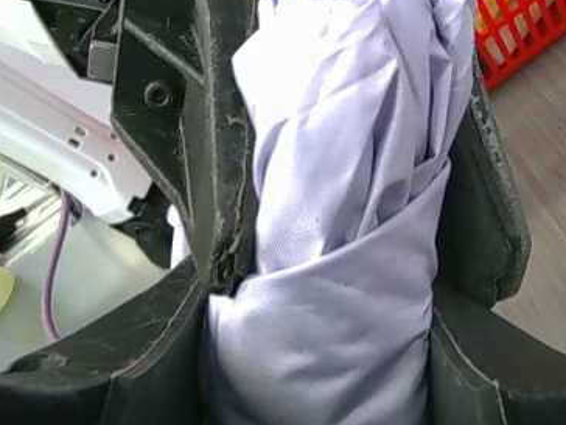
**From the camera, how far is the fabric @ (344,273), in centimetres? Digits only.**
8.9

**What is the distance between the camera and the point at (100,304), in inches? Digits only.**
28.4

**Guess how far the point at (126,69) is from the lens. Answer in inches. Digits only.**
5.8

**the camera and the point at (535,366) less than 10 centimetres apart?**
Yep.

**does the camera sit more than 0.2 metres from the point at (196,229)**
Nope.

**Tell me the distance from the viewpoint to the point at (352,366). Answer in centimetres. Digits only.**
8.9

